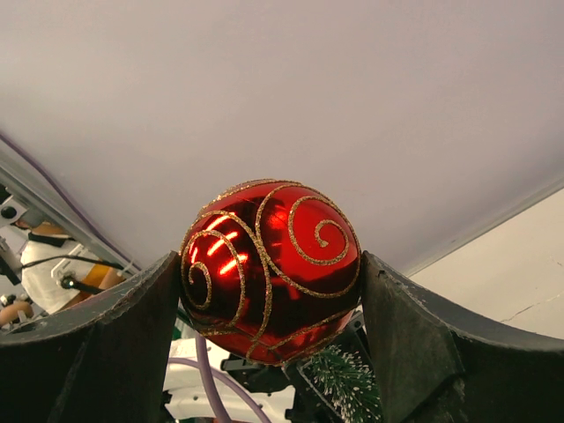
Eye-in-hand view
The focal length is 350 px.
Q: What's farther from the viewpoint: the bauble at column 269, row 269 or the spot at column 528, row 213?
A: the spot at column 528, row 213
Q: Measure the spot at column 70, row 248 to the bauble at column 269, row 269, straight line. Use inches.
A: 29.3 inches
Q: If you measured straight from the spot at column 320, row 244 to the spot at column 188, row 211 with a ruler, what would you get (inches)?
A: 23.2 inches
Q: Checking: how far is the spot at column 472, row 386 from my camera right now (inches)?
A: 2.4 inches
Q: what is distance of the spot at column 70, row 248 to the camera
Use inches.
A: 28.1 inches
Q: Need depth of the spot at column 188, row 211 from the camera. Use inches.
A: 26.7 inches
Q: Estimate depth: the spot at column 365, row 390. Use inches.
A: 9.7 inches
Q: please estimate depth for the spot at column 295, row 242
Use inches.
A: 4.7 inches
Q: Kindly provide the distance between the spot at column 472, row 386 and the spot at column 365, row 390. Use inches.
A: 8.3 inches
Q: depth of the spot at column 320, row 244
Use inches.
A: 4.8 inches
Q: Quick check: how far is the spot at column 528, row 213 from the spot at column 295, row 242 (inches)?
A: 26.6 inches
